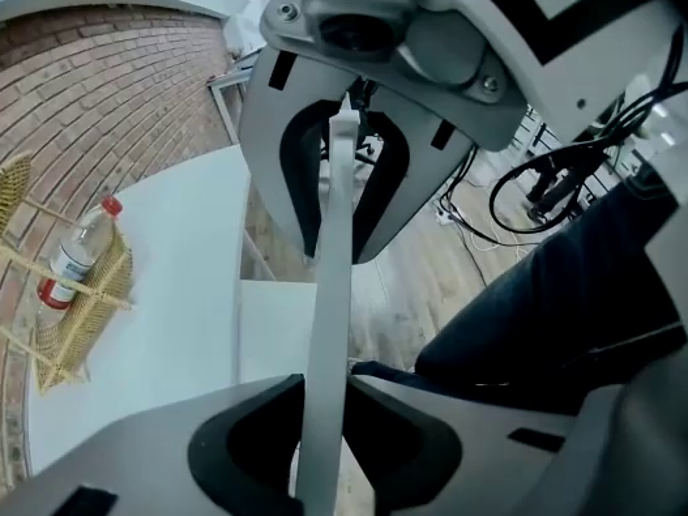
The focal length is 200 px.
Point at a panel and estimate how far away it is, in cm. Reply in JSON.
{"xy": [328, 331], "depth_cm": 9.6}
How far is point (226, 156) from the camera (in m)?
0.337
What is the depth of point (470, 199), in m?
1.238
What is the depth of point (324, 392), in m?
0.082
